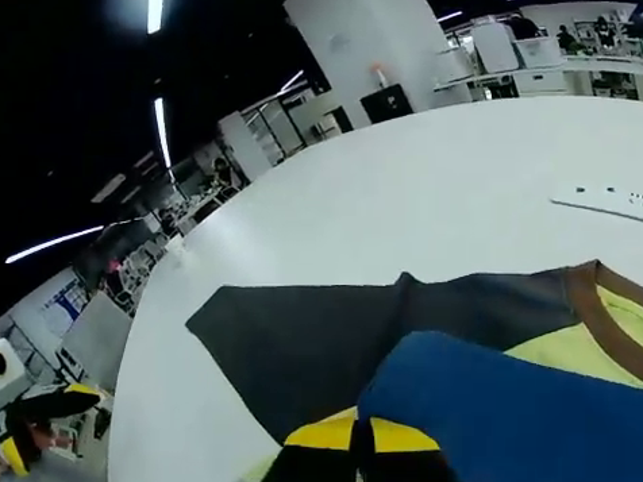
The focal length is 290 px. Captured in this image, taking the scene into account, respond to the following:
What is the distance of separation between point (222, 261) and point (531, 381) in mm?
539

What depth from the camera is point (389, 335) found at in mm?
174

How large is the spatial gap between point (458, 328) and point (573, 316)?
0.230ft

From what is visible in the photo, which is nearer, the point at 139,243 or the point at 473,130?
the point at 473,130

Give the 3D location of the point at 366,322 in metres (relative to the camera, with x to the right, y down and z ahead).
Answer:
(0.032, 0.058, 0.197)

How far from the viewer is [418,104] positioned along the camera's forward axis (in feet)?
7.355

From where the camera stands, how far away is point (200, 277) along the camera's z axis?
54.3 centimetres

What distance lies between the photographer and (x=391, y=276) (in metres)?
0.229

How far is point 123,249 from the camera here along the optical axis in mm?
4848

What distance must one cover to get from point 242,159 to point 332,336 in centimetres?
602.4

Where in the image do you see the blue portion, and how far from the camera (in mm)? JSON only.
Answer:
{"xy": [558, 439], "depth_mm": 62}

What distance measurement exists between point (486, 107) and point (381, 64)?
202.5cm

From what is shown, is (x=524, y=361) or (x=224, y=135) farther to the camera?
(x=224, y=135)

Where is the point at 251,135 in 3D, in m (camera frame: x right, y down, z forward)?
(-1.504, -2.262, 5.666)

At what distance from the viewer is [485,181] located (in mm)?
284

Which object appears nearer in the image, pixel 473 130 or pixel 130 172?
pixel 473 130

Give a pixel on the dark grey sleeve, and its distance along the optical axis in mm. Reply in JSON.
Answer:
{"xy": [300, 344], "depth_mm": 214}

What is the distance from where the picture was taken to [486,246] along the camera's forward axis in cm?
19.7

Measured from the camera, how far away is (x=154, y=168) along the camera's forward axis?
505.5 cm
